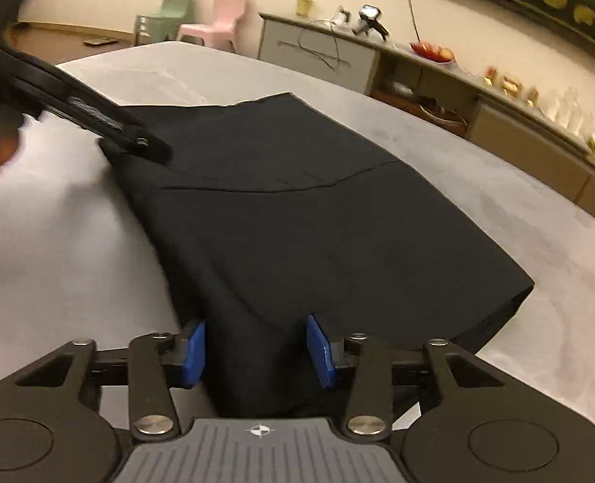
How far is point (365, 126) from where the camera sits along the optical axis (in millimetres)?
432

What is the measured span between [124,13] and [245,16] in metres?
1.24

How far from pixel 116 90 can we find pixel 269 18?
1.41 meters

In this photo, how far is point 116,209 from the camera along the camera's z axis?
228 mm

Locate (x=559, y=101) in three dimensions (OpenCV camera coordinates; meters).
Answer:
(1.166, -0.598, 1.181)

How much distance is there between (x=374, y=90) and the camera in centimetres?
148.8

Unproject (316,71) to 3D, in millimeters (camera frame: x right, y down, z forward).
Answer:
(99, -775, 1519)

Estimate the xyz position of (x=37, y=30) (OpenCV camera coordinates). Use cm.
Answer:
(-276.6, -233.2, 264.7)

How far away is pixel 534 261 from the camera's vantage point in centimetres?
28.6

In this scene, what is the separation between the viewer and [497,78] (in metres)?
1.41

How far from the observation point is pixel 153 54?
1.755 ft

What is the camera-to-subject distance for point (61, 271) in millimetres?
179

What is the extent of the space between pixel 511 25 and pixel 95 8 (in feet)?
10.47

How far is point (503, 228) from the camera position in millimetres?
316

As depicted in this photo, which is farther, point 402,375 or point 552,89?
point 552,89

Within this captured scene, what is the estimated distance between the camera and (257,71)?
0.54 metres

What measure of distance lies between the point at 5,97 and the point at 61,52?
2843 millimetres

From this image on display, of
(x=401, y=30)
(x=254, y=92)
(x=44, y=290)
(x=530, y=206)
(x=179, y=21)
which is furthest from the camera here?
(x=179, y=21)

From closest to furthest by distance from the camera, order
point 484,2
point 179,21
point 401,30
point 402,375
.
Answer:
point 402,375 → point 484,2 → point 401,30 → point 179,21

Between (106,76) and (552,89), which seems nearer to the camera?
(106,76)

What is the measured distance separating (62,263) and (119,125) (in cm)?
9.3

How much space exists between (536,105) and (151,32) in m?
2.24
